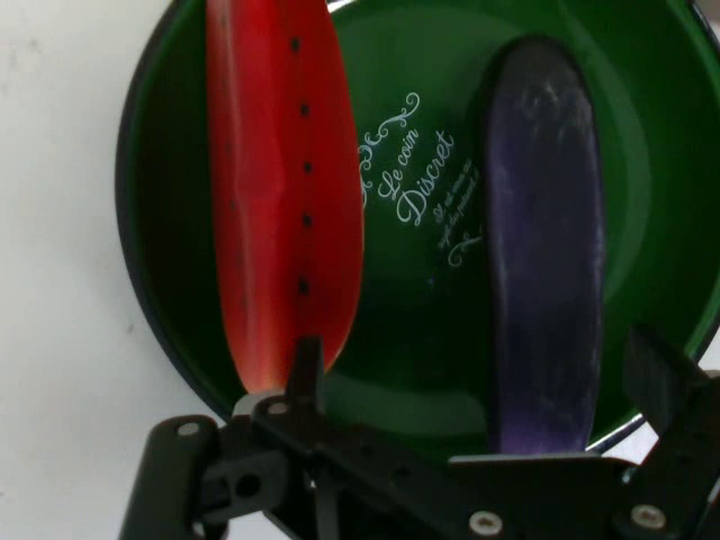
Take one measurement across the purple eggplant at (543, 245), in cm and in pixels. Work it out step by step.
Physical size ≈ 3.7 cm
Opposite edges: (488, 247), (603, 244)
Size in pixels = √((603 − 488)² + (247 − 244)²) = 115 px
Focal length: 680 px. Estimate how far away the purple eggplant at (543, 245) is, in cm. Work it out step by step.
Distance = focal length × physical size / size in pixels = 680 × 3.7 / 115 = 21.9 cm
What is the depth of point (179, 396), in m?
0.273
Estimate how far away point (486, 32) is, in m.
0.269
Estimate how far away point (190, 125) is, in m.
0.258
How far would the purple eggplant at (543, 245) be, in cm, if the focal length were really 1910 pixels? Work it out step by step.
Distance = focal length × physical size / size in pixels = 1910 × 3.7 / 115 = 61.5 cm
